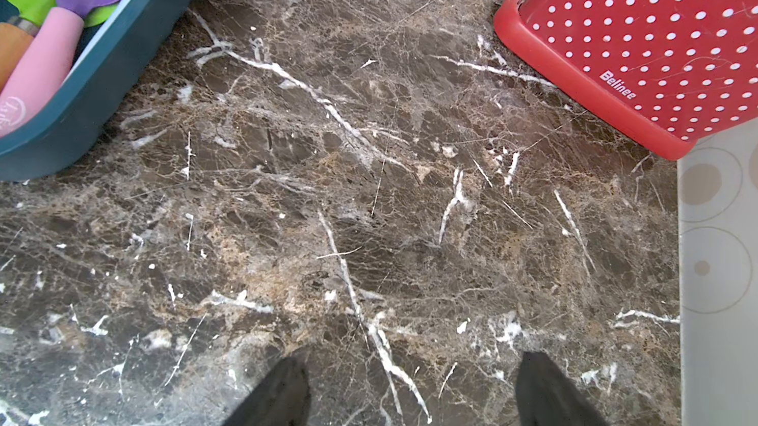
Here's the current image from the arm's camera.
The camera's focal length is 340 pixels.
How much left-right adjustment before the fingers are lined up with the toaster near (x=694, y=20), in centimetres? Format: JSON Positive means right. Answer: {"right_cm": 23.1}
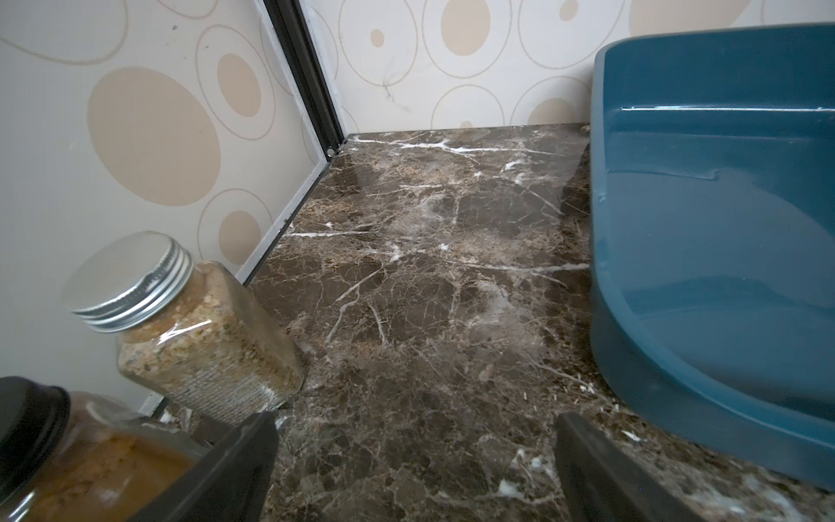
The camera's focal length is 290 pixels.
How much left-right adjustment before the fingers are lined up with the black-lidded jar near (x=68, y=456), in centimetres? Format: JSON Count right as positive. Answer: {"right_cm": -12.3}
